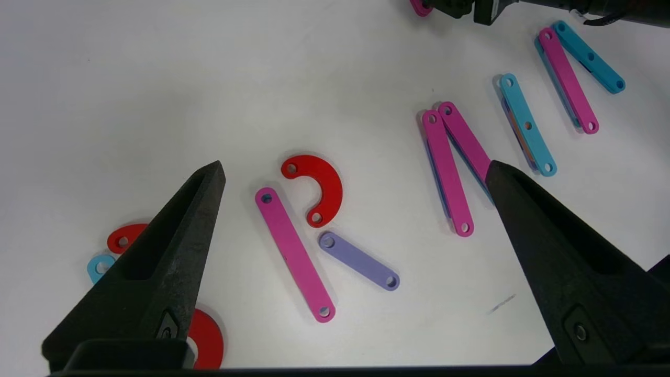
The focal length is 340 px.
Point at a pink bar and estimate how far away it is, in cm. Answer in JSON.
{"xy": [282, 231], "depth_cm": 29.5}
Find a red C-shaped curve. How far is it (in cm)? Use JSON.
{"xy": [303, 165], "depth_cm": 30.9}
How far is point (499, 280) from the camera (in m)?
0.35
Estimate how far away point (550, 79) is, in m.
0.38
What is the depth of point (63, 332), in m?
0.06
